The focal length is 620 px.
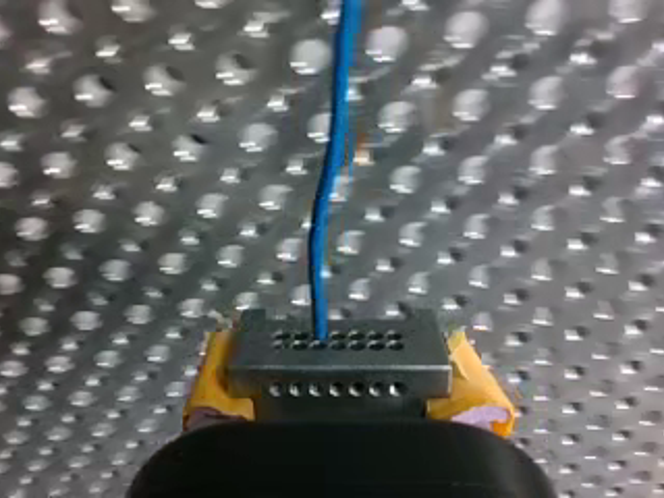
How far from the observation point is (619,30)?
0.16m

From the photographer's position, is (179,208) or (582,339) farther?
(582,339)

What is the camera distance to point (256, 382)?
0.371ft

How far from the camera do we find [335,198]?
0.622ft

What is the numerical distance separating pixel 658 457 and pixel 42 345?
249 mm

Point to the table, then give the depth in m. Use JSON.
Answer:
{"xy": [92, 208], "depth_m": 0.195}

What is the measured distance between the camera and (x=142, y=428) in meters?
0.26

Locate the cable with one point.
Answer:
[324,196]

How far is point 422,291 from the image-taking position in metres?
0.21

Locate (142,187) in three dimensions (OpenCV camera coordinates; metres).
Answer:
(-0.058, -0.019, 0.190)

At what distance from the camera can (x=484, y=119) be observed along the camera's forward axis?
17.3 cm

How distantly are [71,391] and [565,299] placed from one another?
7.46 inches

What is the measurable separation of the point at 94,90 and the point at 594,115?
136 millimetres

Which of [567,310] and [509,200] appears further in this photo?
[567,310]

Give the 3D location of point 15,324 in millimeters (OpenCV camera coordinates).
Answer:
(-115, 28, 226)

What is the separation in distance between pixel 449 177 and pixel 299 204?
0.05m

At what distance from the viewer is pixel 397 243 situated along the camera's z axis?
19.9 cm

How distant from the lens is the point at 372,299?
0.700ft
